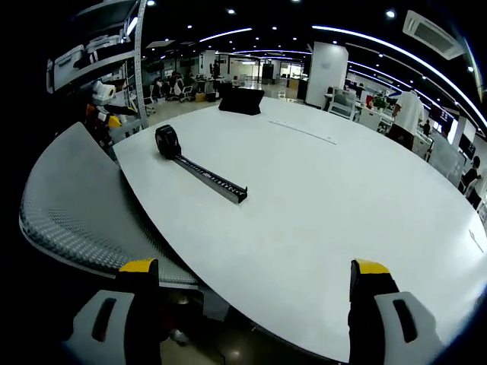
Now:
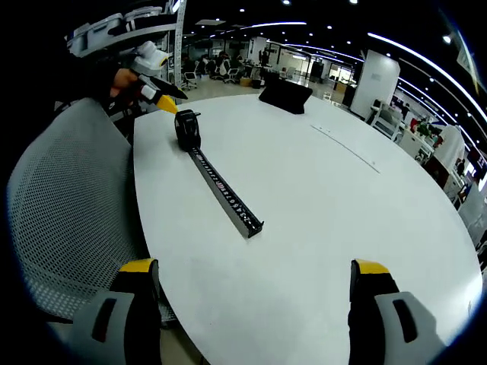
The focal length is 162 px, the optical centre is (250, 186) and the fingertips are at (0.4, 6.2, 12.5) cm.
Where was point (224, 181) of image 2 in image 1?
[208, 171]
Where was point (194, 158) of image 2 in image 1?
[179, 163]
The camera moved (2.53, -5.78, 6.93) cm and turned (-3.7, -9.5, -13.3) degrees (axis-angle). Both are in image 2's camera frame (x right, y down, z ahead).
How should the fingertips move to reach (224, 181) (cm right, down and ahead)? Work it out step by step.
Same point in image 1: (208, 171)
Lens distortion: small
With the camera's turn undone = (208, 171) rotated by (3.7, 9.5, 13.3) degrees = (241, 155)
Shift in y = 155 - 181 = -26 px
Pixels from centre = 155 - 186 = -31 px
Depth = (focal length * move down - pixels from centre * move ahead) / shift = (162 * (-5.78) - (-31) * 6.93) / (-26) = (-936.36 - (-214.83)) / (-26) = -721.53 / (-26) = 27.8 cm
Right of the camera = (x - centre x) * depth / focal length = (224 - 250) * 27.8 / 162 = -4.5 cm
Down from the camera = (y - centre y) * depth / focal length = (181 - 186) * 27.8 / 162 = -0.9 cm
Offset = (right, down, depth) - fingertips = (-4.5, -0.9, 27.8) - (0.4, 6.2, 12.5) = (-4.9, -7.1, 15.3) cm
Would the fingertips close on that exact spot? no
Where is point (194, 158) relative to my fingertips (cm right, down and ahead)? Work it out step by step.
Same point in image 1: (179, 163)
Lens distortion: too large to triangulate
Depth ~ 32.4 cm
Right of the camera ~ -11.8 cm
Down from the camera ~ -6.0 cm
Offset = (right, down, depth) - fingertips = (-11.8, -6.0, 32.4) - (0.4, 6.2, 12.5) = (-12.2, -12.2, 19.9) cm
Would the fingertips close on that exact spot? no
